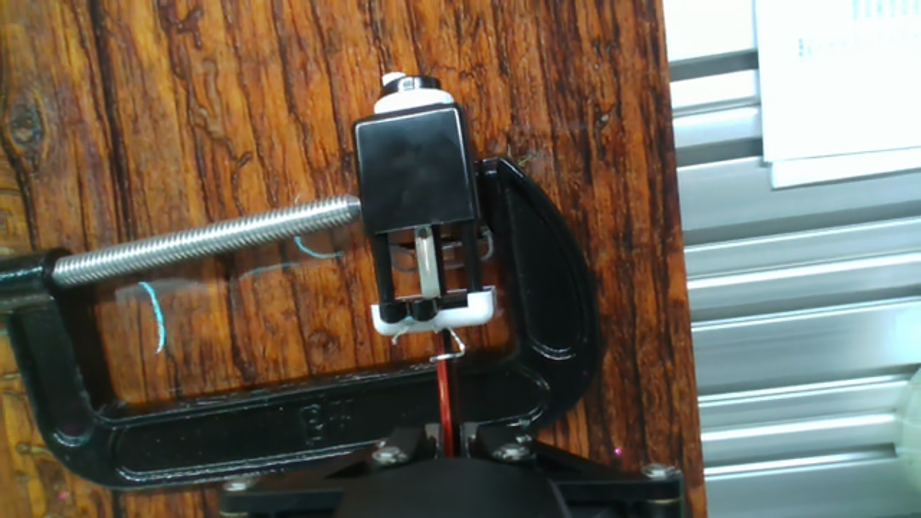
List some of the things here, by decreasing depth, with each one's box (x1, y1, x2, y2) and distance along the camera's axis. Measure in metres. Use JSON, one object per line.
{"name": "black C-clamp", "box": [0, 158, 600, 488], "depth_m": 0.341}
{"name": "white paper sheet", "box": [756, 0, 921, 177], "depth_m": 0.299}
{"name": "black and white device", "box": [354, 73, 496, 337], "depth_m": 0.240}

